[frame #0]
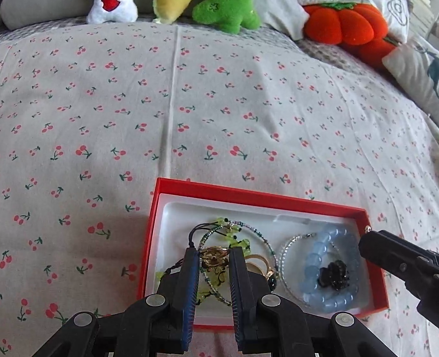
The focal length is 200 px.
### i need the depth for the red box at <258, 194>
17 cm

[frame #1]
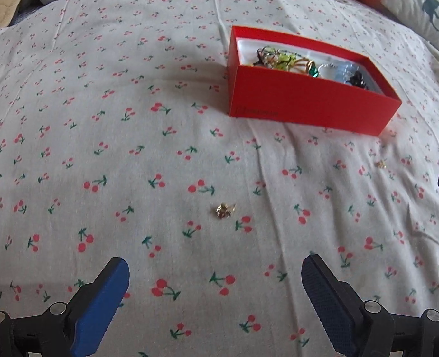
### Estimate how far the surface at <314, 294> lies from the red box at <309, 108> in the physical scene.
17 cm

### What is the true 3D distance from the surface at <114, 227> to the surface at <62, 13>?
47 cm

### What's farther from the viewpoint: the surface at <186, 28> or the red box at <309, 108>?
the surface at <186, 28>

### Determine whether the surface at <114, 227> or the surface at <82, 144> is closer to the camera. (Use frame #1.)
the surface at <114, 227>

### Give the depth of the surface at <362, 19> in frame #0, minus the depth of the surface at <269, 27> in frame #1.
19 cm

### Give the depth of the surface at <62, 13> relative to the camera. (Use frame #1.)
31 cm

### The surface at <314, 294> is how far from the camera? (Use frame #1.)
9 cm

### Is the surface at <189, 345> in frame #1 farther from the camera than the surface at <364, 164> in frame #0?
no

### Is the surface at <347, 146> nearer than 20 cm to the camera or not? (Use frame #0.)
no

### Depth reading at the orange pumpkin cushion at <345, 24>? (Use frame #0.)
55 cm

